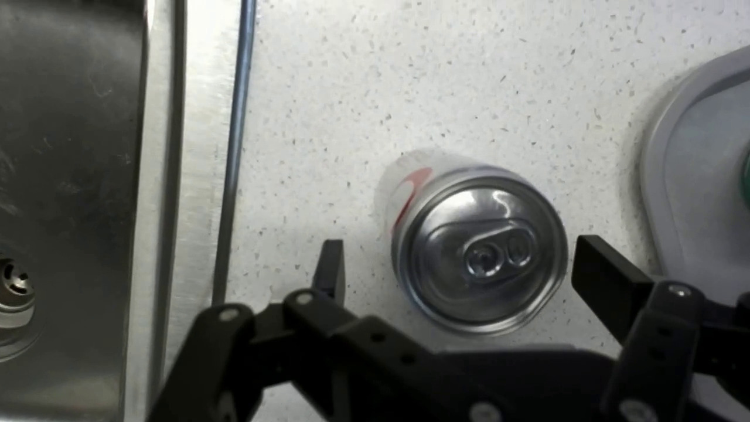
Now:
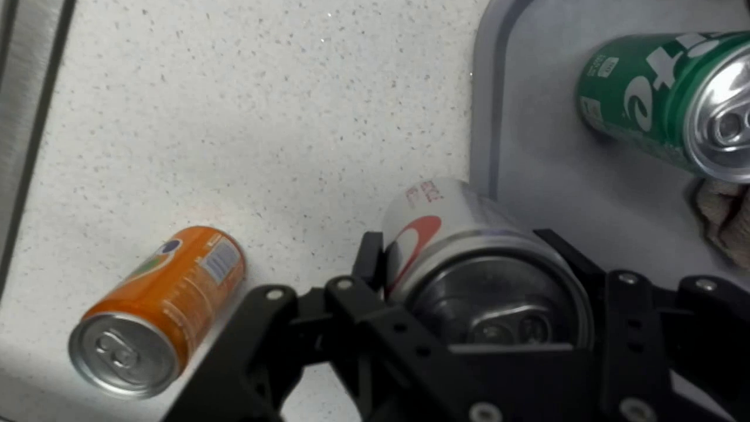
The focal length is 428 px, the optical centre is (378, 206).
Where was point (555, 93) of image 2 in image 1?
[720, 199]
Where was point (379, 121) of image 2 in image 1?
hidden
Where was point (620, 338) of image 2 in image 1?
on the gripper
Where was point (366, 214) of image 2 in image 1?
hidden
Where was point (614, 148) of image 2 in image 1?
out of view
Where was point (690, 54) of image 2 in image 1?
out of view
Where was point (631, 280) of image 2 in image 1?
on the gripper
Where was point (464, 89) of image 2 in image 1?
[630, 226]
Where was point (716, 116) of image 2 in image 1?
out of view
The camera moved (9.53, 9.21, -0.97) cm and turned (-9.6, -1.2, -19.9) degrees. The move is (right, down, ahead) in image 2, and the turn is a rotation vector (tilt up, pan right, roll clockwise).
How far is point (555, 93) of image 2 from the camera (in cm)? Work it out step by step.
In image 1: (720, 199)
Lens distortion: small
Without the rotation = (720, 199) rotated by (9.6, 1.2, 19.9) degrees = (726, 248)
Shift in x = 726 - 555 = 171 px
Pixels from centre = 726 - 378 = 348 px
Depth = (focal length * move right - pixels from centre * move ahead) / shift = (428 * 9.53 - 348 * (-0.97)) / 171 = (4078.84 - (-337.56)) / 171 = 4416.4 / 171 = 25.8 cm
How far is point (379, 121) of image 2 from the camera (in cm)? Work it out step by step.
In image 1: hidden, so can't triangulate
Estimated depth ≈ 26.9 cm
